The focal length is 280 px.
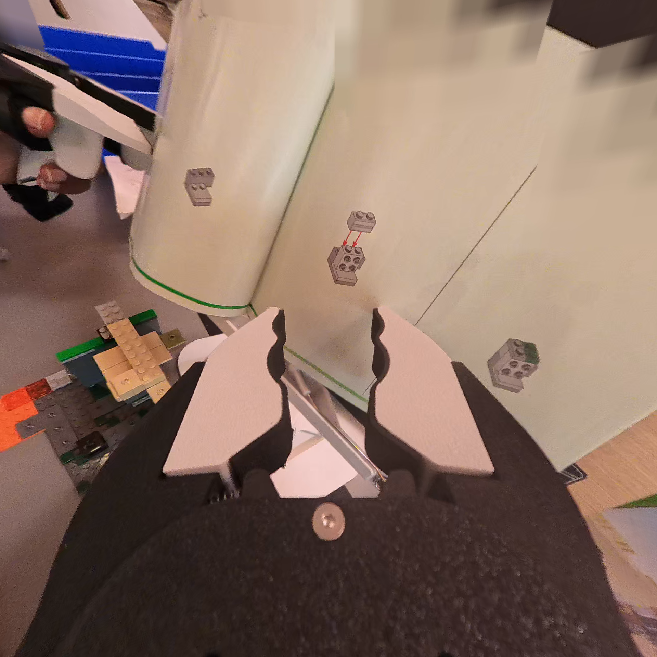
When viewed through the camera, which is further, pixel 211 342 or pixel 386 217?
pixel 211 342

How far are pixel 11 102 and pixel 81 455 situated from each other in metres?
0.275

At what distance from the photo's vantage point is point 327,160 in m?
0.136

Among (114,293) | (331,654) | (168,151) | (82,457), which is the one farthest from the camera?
(114,293)

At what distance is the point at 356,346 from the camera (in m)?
0.152

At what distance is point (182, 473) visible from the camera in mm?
61

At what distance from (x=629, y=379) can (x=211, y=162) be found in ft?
0.698

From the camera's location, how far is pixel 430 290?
12.9 cm

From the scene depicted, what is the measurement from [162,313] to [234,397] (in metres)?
0.334

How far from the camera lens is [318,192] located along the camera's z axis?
0.141 m

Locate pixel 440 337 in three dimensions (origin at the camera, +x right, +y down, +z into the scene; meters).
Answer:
(0.054, 0.005, 0.134)

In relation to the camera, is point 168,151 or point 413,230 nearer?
point 413,230

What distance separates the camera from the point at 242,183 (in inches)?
5.68

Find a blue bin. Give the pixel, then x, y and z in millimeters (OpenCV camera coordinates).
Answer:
(106, 60), at (-391, -472, 486)

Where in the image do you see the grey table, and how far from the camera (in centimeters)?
(39, 284), 32.4 centimeters

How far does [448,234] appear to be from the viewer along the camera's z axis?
121 mm

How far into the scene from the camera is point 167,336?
25.2 centimetres

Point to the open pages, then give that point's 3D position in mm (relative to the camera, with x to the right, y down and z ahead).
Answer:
(391, 213), at (29, -53, 126)

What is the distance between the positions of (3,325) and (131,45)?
21.37 inches

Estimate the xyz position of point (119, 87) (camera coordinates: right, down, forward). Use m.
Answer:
(-0.395, -0.458, 0.522)
